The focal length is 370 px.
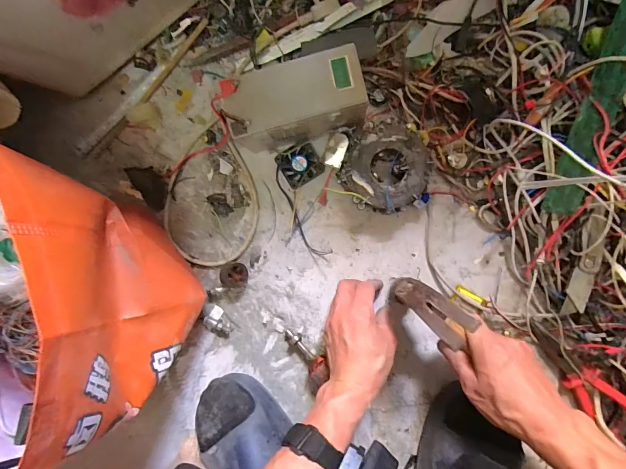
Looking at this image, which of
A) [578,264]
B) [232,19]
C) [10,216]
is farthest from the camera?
[232,19]

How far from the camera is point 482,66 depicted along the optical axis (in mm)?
437

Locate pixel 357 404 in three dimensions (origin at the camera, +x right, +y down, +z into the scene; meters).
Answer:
(0.044, 0.170, 0.367)

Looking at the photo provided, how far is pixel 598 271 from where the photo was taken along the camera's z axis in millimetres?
427

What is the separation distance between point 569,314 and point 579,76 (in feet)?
0.89

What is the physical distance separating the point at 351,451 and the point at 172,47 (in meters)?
0.52

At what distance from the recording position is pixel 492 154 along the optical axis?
1.461 ft

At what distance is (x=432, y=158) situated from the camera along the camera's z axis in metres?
0.46

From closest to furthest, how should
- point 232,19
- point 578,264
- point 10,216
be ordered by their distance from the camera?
point 10,216 < point 578,264 < point 232,19

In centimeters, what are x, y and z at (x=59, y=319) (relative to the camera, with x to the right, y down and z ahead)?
(-18.6, 6.2, 27.2)

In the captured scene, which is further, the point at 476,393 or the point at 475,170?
the point at 475,170

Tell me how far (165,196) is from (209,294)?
0.15m

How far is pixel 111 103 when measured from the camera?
50.3 cm

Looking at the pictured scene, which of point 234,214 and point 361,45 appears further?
point 234,214

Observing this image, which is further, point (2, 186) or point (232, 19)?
point (232, 19)

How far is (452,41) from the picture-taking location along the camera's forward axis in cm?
44.5

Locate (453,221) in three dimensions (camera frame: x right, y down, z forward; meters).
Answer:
(0.180, -0.017, 0.469)

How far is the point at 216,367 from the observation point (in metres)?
0.51

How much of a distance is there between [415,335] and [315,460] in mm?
224

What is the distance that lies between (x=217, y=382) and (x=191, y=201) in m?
0.24

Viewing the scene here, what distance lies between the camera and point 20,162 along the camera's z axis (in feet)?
1.02

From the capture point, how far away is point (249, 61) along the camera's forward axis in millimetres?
477

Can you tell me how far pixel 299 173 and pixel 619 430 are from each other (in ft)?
1.69
